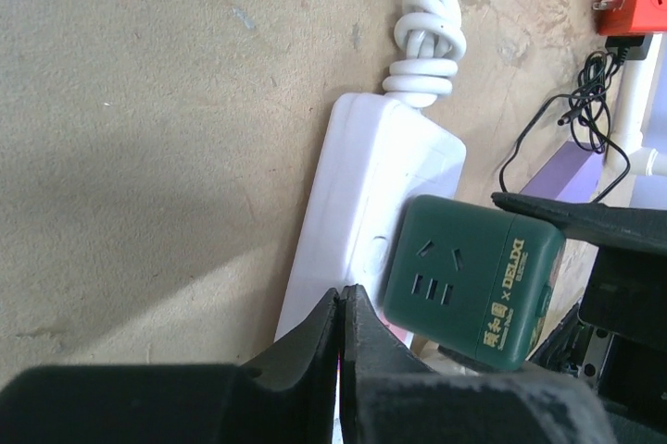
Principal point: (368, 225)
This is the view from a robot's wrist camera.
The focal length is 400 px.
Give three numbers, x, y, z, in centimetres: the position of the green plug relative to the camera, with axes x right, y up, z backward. (3.7, -1.9, -14.5)
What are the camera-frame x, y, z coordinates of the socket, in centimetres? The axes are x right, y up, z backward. (0.0, 1.4, -14.7)
